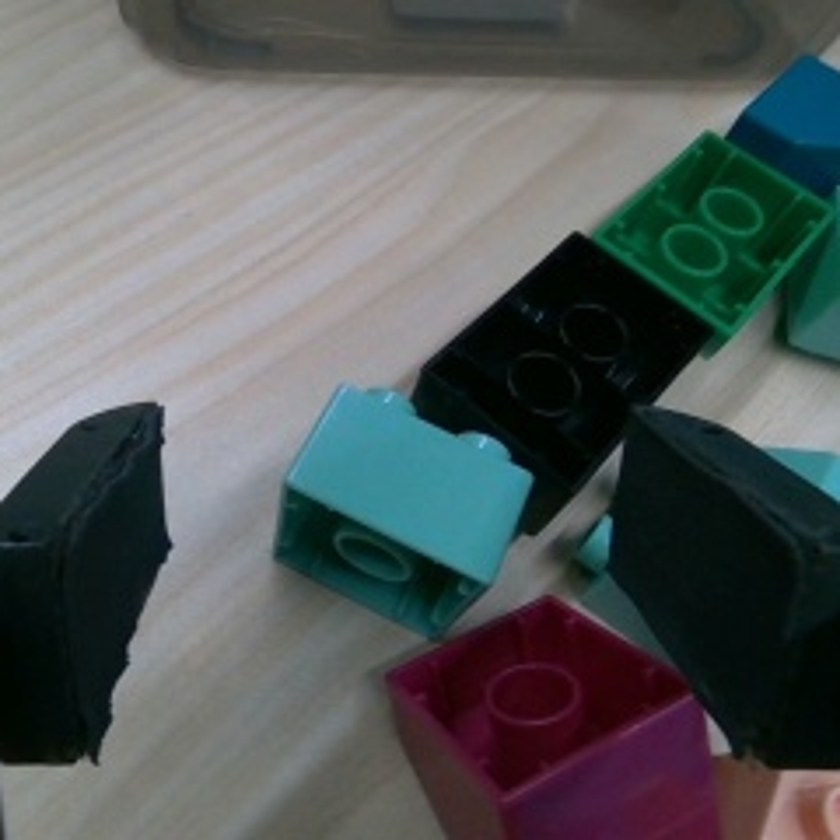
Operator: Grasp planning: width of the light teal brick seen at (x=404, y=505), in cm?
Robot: 3.1 centimeters
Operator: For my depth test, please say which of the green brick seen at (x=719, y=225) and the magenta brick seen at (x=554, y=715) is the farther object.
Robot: the green brick
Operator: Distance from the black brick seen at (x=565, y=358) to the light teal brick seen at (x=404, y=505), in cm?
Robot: 4.9 centimeters
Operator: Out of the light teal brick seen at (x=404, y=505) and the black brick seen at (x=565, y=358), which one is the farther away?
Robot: the black brick
